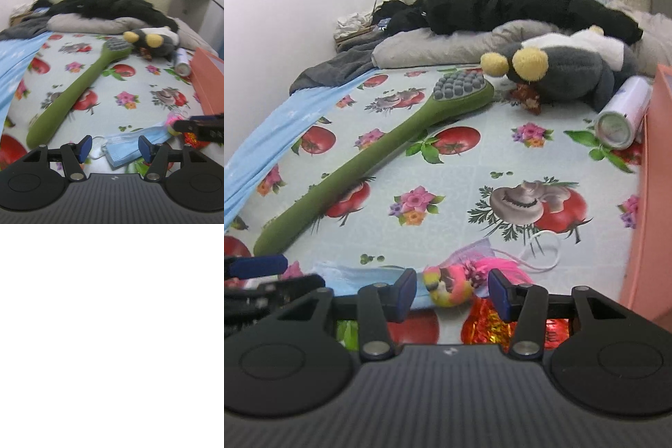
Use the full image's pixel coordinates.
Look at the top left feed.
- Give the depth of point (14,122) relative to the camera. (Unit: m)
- I'd say 0.167 m.
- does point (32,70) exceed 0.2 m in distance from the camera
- Yes.
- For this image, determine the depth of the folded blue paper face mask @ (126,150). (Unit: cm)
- Somewhere near 19.7 cm.
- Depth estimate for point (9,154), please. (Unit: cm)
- Roughly 13.0 cm.
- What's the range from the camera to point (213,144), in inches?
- Looks like 9.3 in.
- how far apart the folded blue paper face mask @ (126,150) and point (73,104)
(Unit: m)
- About 0.135 m.
